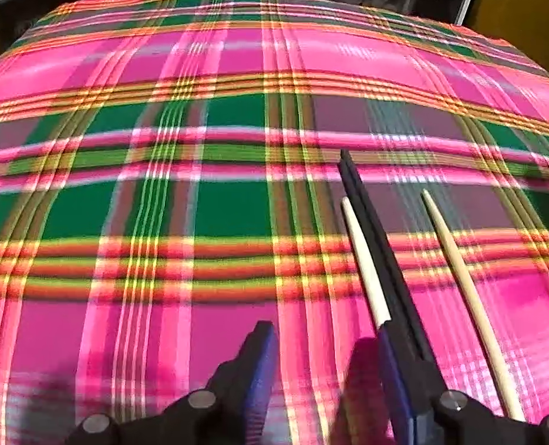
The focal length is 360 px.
In this picture, how far from the camera is pixel (x=198, y=373), in cm? Tell me briefly.

Around 11.5 centimetres.

Check if pixel (x=278, y=65) is closer to camera than pixel (x=389, y=140).

No

In terms of depth, which comes first from the camera: pixel (x=527, y=26) or pixel (x=340, y=111)? Tell me briefly.

pixel (x=340, y=111)

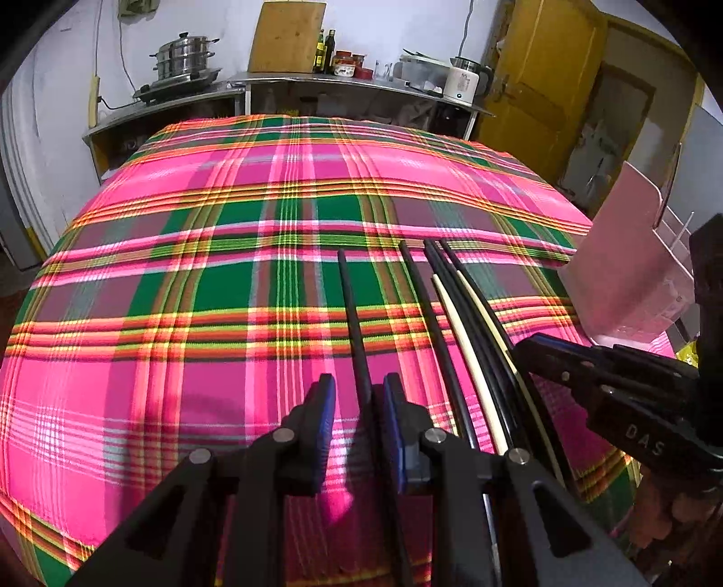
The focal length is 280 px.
In this picture, how far from the camera is pixel (x=485, y=94), in cm? Tell me briefly.

Around 91.0 centimetres.

Check if pixel (x=418, y=150) is closer to camera than pixel (x=170, y=377).

No

In terms of depth, which comes first from the camera: pixel (x=354, y=384) or pixel (x=537, y=328)? Tell me briefly.

pixel (x=354, y=384)

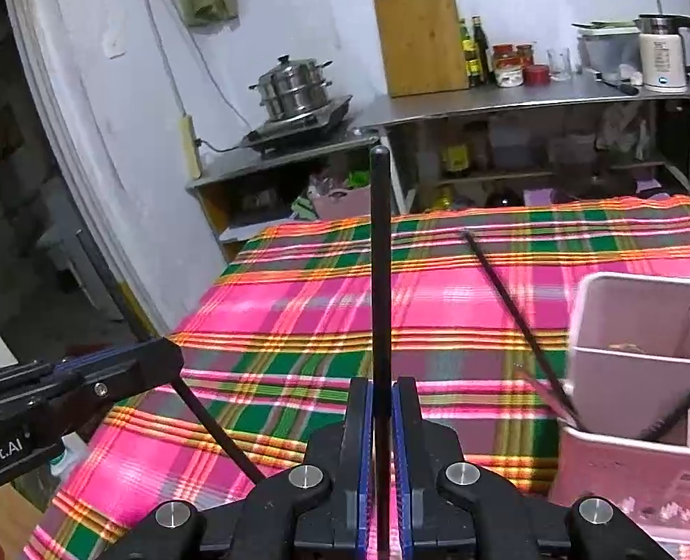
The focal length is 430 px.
In this picture, how far from the camera is pixel (x=120, y=69), in cm? Tell me briefly.

Around 116.1 centimetres.

Check if pixel (x=282, y=287) is closer to camera than pixel (x=158, y=318).

Yes

In terms of depth, which comes first from the camera: pixel (x=430, y=179) or pixel (x=547, y=294)? Tell me briefly.

pixel (x=547, y=294)

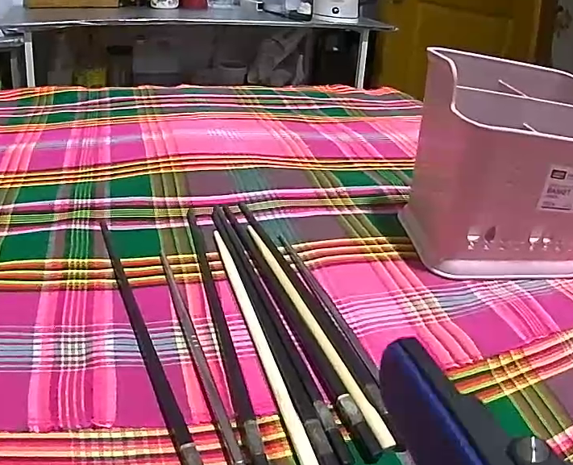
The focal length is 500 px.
In this picture, how far from the camera is pixel (x=425, y=229), in cm? Tell me briefly.

Around 35.7 centimetres.

Check if pixel (x=546, y=127) is closer to camera than pixel (x=144, y=327).

No

In terms of depth, which comes first from the camera: pixel (x=47, y=60) or pixel (x=142, y=321)? Tell me briefly.

pixel (x=142, y=321)

